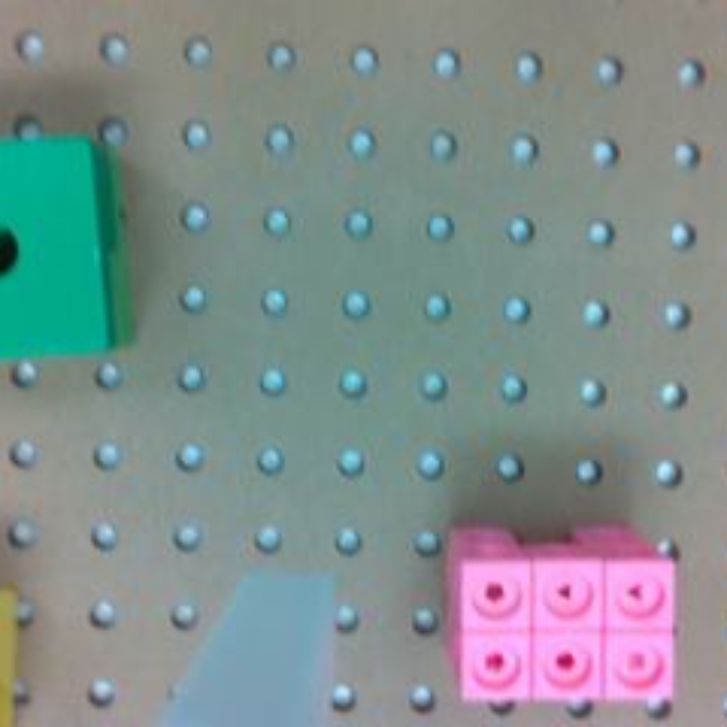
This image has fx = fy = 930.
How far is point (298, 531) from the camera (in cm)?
29.4
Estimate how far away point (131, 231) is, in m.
0.288
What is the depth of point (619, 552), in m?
0.269
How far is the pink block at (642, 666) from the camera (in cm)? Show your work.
Physical span ≈ 1.9 cm
Edge pixels: (607, 666), (673, 666)
Apparent span = 673 − 607 = 66 px
Depth = focal length × physical span ÷ apparent span = 930 × 1.9 ÷ 66 = 26.8 cm
